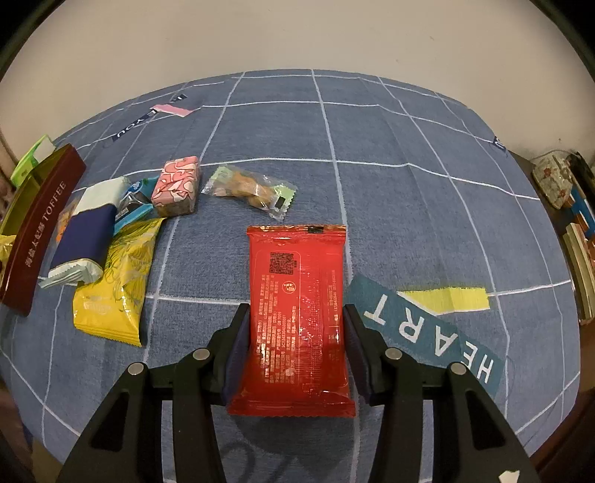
Estimate the real-world distance between the spot at pixel (x=379, y=199) and the spot at pixel (x=222, y=417). Report lengths in mm. Just the number.
=> 183
What depth would a depth sensor at the camera report for the spot at pixel (x=358, y=403), in mm? Just the number.
=> 102
Compared to the spot at pixel (x=222, y=417), how much farther from the lens is the spot at pixel (x=223, y=83), in mm? Just the number.
=> 205
